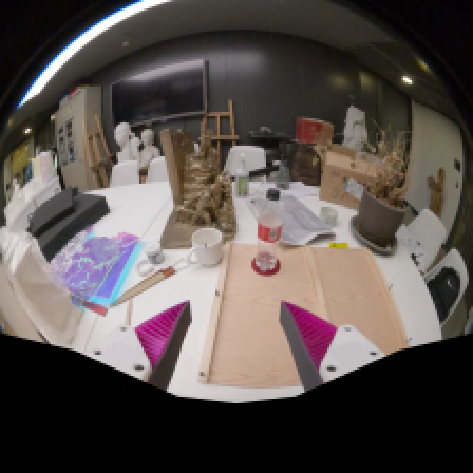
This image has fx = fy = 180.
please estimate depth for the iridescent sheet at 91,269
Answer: 18.4 in
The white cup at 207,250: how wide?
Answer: 3.3 in
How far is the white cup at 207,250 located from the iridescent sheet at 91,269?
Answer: 16.6 in
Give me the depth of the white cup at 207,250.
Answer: 19.7 in
